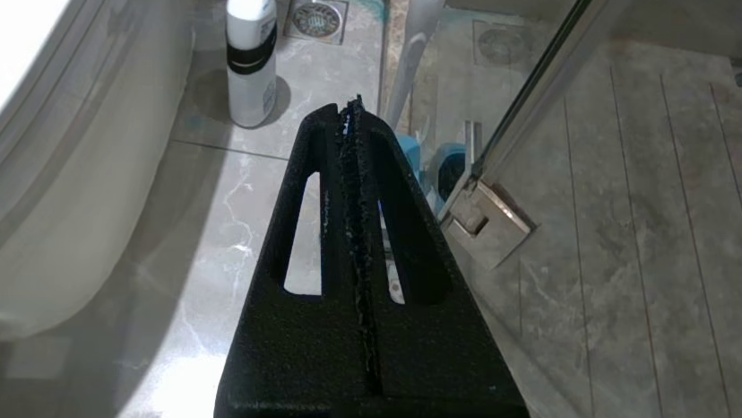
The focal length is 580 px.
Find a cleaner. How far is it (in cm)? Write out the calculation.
Pixel: (250, 46)
Endpoints: (226, 42), (275, 42)
Size in pixels = 275 − 226 = 49 px
Real size ≈ 6.2 cm
Depth = focal length × real size ÷ size in pixels = 580 × 6.2 ÷ 49 = 73.4 cm
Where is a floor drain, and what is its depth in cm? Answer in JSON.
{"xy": [317, 18], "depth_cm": 96.2}
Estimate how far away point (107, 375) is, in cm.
66.2
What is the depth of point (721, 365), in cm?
65.8
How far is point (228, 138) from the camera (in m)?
0.834
